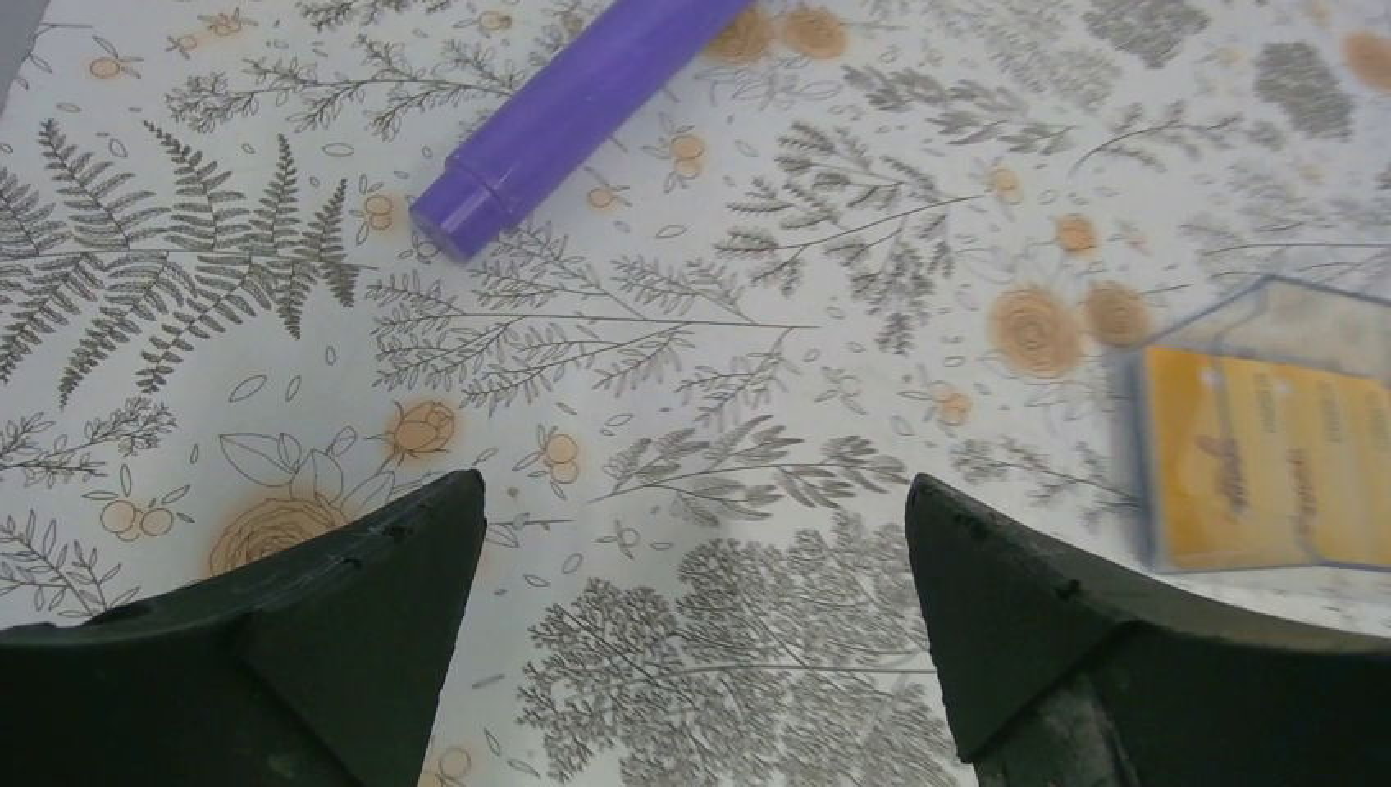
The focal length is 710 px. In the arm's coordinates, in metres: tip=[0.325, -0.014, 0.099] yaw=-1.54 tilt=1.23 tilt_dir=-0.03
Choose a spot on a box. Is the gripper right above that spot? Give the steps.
Box: at (1262, 400)
Spot straight below the gripper: (644, 547)
Error right in the image ≈ 0.239 m
Error up in the image ≈ 0.061 m
Image right, in the arm's axes = (cos(yaw), sin(yaw)) = (cos(-1.54), sin(-1.54)) = (0.031, -1.000)
Image up, in the arm's axes = (-sin(yaw), cos(yaw)) = (1.000, 0.031)
Move = error right * image right + error up * image up = 0.239 * (0.031, -1.000) + 0.061 * (1.000, 0.031) = (0.068, -0.237) m
Goal = tip + move = (0.325, -0.014) + (0.068, -0.237) = (0.393, -0.251) m
Distance to move = sqrt(0.068^2 + (-0.237)^2) = 0.247 m
Lined up (within 0.02 m)? 0.247 >= 0.02, so no
